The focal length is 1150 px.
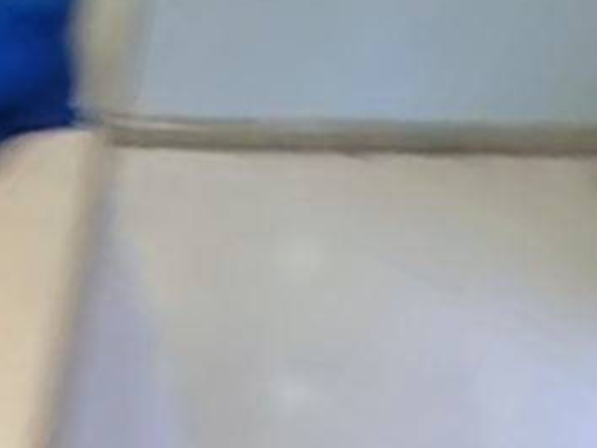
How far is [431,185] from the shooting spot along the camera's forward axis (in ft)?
4.975

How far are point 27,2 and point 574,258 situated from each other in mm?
1026

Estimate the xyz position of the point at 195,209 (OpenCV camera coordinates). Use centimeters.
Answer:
(-13.8, -1.9, 154.6)

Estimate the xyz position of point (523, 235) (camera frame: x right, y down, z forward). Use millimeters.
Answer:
(294, 14, 1496)

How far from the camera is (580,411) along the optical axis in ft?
4.688

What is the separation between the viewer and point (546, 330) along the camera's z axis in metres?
1.459

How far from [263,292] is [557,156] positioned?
434 mm

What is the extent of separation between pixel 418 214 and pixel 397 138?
0.348 ft

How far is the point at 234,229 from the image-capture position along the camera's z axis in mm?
1551

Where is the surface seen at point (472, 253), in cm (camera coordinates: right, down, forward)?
(22.9, 3.9, 150.6)

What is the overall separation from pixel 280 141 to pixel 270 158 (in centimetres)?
3.1

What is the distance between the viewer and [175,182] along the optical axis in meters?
1.525

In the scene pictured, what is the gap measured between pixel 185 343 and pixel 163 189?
0.746 ft

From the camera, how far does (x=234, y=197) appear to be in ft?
5.008

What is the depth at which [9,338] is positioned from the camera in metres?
0.526

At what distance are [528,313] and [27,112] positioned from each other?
3.309 ft

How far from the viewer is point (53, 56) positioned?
0.594 m

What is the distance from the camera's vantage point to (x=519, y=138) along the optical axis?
4.898 feet
